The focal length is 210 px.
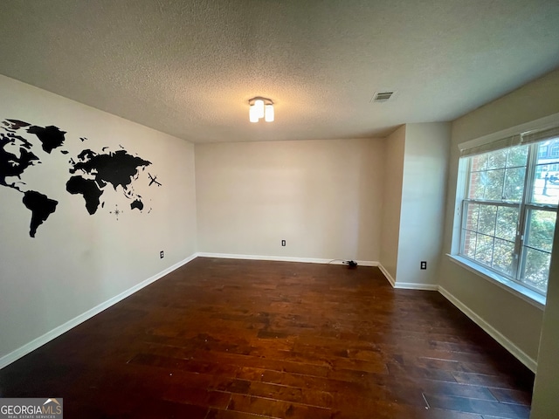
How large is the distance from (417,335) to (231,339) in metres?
1.85

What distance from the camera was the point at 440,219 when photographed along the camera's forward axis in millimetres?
3016

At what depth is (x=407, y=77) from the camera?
1695 mm

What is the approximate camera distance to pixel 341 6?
1.05 m

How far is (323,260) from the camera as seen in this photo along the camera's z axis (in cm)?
422

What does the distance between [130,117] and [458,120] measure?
4.16 meters

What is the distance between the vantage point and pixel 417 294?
3004mm

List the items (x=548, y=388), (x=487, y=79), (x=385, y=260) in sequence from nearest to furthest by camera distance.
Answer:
(x=548, y=388) < (x=487, y=79) < (x=385, y=260)

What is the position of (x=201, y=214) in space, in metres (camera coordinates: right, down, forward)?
(-1.65, 0.10, 4.53)

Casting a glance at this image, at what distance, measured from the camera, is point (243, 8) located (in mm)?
1062

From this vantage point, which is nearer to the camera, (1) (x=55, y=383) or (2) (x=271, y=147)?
(1) (x=55, y=383)

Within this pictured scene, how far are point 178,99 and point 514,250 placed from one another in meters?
3.56

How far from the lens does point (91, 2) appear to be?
1.03 m

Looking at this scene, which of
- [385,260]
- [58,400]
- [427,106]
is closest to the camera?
[58,400]

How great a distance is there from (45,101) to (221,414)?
2.98 m

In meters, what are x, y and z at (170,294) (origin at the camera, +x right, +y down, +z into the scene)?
(-1.50, 1.17, 2.96)

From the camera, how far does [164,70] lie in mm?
1614

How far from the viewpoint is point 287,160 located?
4.14 metres

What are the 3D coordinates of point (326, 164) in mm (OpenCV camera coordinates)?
(879, -846, 4043)

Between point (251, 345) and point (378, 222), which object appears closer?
point (251, 345)

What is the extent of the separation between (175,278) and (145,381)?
6.43 feet

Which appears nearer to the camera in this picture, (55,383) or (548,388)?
(548,388)

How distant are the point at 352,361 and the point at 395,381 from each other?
12.6 inches
